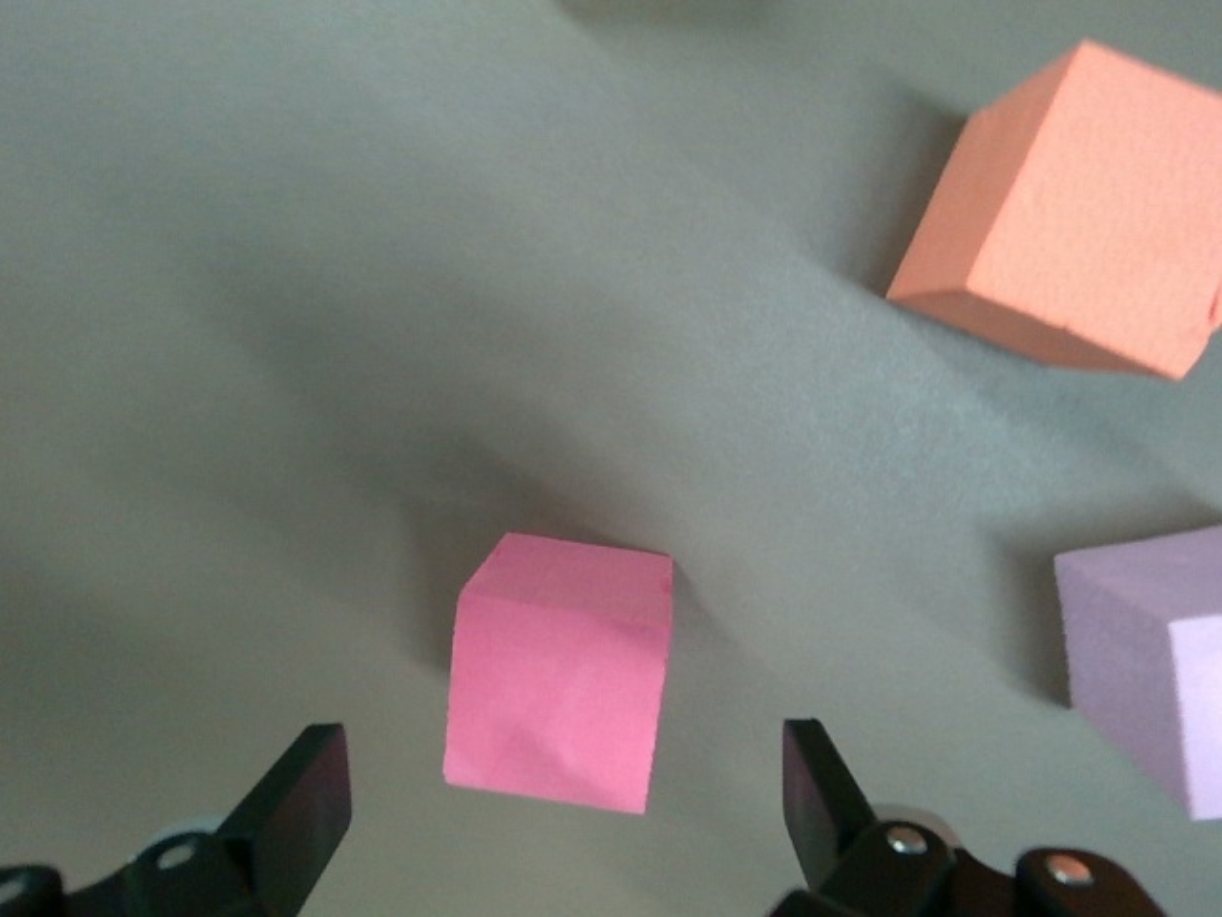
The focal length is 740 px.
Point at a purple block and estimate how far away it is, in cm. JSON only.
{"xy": [1138, 600], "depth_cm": 20.8}
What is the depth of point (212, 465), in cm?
25.9
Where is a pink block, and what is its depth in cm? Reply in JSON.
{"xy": [562, 629], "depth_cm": 19.2}
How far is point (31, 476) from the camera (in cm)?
26.5
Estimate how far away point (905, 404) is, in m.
0.24
